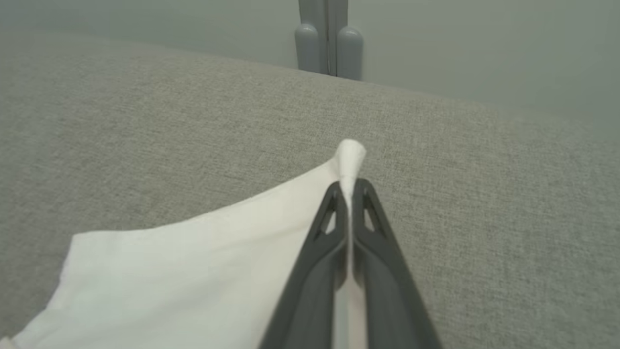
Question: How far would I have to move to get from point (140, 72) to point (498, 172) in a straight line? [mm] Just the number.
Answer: 246

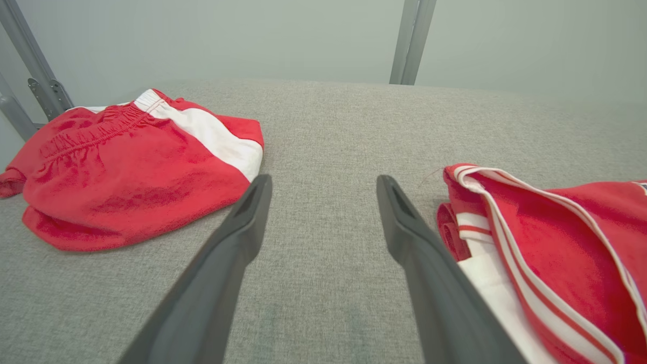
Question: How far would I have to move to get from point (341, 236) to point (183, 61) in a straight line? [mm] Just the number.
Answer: 718

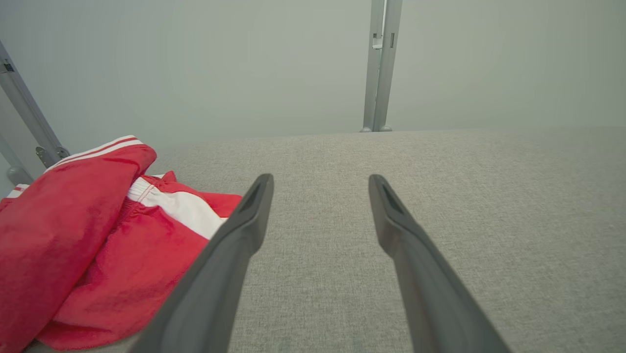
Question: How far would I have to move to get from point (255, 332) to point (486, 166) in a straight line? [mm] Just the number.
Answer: 336

